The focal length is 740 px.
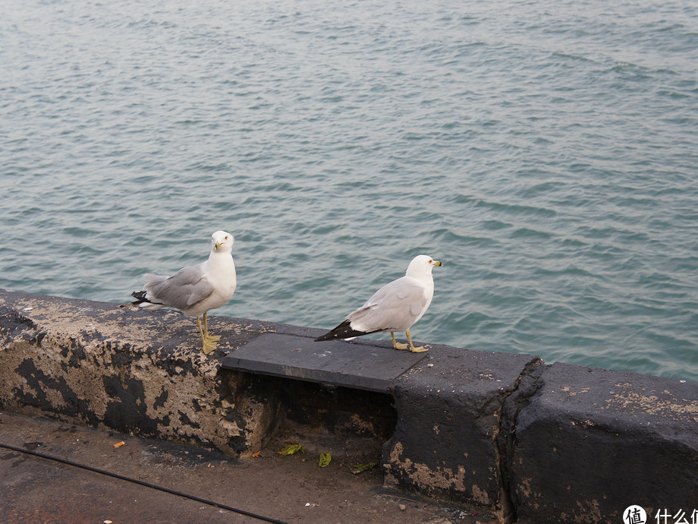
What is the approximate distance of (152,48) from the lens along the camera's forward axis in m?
21.8

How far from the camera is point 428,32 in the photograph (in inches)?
798

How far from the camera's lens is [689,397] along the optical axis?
297 centimetres

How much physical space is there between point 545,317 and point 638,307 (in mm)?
1084

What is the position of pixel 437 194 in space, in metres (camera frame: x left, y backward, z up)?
(-1.42, -11.87, 1.08)

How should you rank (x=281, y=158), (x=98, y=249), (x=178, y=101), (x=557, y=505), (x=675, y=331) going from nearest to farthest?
(x=557, y=505) < (x=675, y=331) < (x=98, y=249) < (x=281, y=158) < (x=178, y=101)

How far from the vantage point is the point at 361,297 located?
9.39 m

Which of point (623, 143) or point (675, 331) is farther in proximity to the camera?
point (623, 143)

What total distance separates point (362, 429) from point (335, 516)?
621 mm

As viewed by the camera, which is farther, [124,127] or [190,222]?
[124,127]

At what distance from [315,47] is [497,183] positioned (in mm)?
10054

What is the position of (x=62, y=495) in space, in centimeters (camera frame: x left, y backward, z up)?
(132, -340, -108)

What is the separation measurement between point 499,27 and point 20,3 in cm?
1873

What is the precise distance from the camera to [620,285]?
917cm

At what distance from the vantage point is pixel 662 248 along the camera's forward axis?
970cm

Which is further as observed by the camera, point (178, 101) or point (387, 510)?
point (178, 101)

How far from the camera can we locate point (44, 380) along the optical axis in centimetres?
403

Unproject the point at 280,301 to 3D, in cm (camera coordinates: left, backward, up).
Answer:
(88, -947, -51)

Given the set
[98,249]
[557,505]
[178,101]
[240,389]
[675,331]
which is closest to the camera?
[557,505]

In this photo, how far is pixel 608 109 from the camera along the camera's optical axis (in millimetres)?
14270

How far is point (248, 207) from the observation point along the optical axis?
12.1 meters

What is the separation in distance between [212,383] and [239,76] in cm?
1617

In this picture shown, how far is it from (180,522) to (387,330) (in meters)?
1.26
